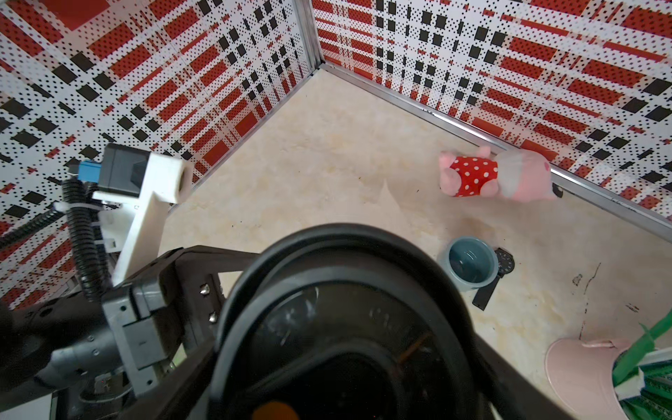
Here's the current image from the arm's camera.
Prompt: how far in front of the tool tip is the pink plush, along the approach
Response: Approx. 32.4 cm.

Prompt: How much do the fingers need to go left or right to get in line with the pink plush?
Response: 30.1 cm right.

